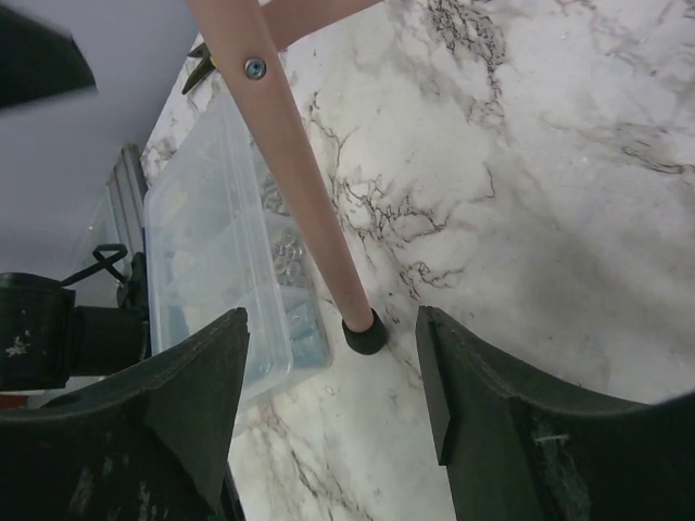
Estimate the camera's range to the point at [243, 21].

Somewhere near 85 millimetres.

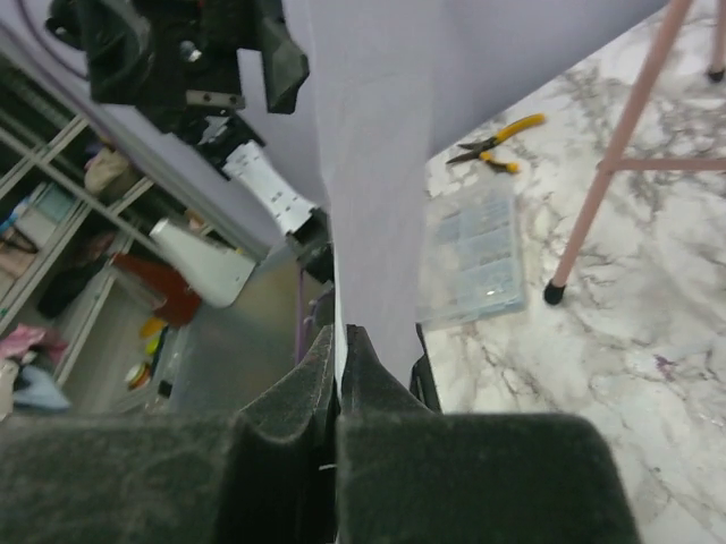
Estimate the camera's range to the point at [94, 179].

Somewhere near 2113 millimetres.

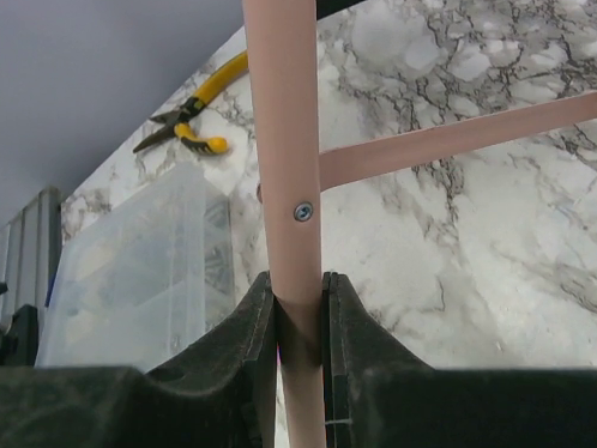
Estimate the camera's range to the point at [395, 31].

Somewhere near 341 millimetres.

